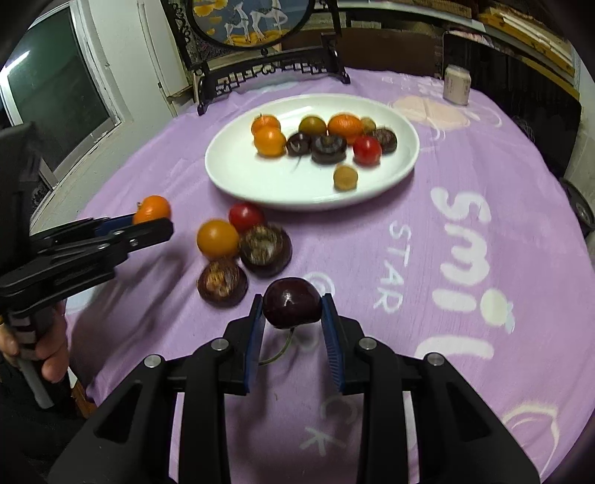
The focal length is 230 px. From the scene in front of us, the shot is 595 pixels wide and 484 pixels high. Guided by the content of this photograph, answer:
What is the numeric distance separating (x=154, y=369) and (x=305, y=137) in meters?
0.253

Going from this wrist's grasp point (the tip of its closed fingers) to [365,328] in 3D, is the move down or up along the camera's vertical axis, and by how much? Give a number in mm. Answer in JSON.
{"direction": "down", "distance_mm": 22}

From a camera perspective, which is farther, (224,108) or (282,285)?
(224,108)

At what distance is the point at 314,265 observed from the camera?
0.592ft

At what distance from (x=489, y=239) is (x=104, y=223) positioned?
346 millimetres

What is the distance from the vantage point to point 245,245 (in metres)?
0.174

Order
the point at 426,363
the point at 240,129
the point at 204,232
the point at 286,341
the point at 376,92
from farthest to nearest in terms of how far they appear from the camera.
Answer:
1. the point at 376,92
2. the point at 240,129
3. the point at 204,232
4. the point at 286,341
5. the point at 426,363

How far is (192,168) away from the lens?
0.901 feet

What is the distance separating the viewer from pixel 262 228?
181 millimetres

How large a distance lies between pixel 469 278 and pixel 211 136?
414 mm

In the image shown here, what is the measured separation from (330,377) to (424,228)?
14.8 cm

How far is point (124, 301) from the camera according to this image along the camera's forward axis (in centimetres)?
18.3

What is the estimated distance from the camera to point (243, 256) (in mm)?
173

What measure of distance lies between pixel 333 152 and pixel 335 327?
0.635 feet

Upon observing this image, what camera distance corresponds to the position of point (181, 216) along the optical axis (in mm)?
240

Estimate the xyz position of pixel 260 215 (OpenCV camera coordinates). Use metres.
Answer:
(-0.031, -0.024, 0.202)

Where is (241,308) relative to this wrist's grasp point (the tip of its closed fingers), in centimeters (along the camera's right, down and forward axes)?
(-4.2, 1.3, 3.8)

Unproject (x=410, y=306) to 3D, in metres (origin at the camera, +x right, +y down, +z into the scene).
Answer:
(0.084, 0.045, 0.146)

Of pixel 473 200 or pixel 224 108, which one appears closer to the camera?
pixel 473 200

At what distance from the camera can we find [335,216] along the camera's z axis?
0.207 meters

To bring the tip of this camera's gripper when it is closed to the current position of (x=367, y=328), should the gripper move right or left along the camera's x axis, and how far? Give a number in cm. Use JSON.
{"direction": "right", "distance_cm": 4.9}

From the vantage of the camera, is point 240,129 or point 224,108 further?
point 224,108

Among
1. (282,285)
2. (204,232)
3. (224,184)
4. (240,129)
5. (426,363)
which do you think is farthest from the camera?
(240,129)

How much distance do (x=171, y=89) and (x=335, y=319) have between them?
5.448 feet

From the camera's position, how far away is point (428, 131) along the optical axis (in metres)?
0.274

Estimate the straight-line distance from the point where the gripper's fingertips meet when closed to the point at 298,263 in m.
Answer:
0.058

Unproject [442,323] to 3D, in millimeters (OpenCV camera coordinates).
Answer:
(106, 57, 132)
